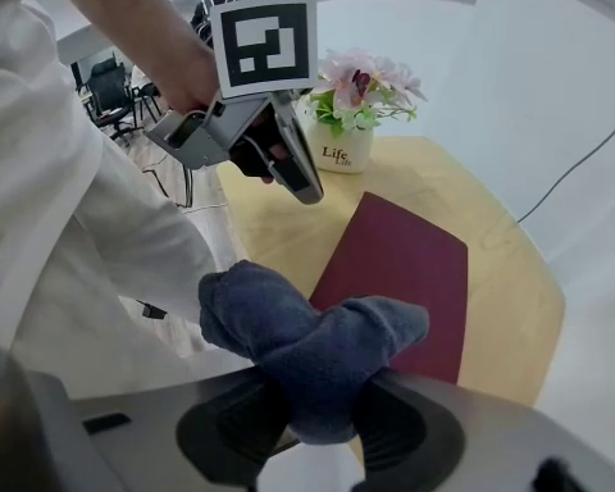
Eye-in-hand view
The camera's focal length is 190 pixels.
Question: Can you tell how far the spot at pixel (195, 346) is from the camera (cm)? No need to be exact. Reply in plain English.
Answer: 75 cm.

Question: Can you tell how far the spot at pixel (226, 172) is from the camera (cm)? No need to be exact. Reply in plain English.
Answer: 31 cm.

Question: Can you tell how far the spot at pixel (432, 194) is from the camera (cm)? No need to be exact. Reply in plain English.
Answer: 34 cm.

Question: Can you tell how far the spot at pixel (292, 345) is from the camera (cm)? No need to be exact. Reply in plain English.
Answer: 7 cm.

